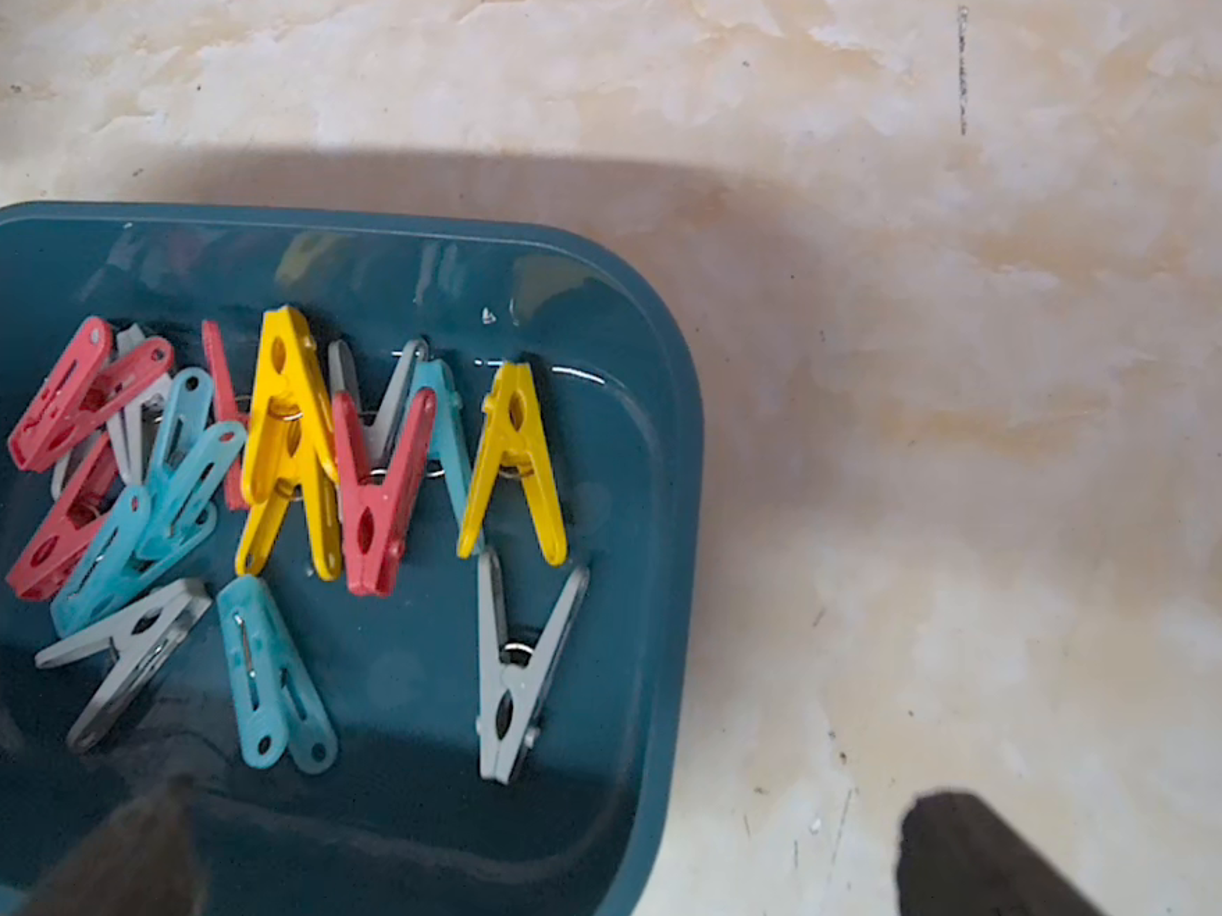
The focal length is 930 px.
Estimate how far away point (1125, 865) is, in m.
0.22
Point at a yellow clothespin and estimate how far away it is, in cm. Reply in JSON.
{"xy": [510, 446], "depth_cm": 26.8}
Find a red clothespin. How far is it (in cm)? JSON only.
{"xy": [93, 382], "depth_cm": 30.2}
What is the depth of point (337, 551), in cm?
28.1
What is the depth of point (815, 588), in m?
0.25
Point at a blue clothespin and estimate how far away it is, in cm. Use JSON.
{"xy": [269, 684], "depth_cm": 25.9}
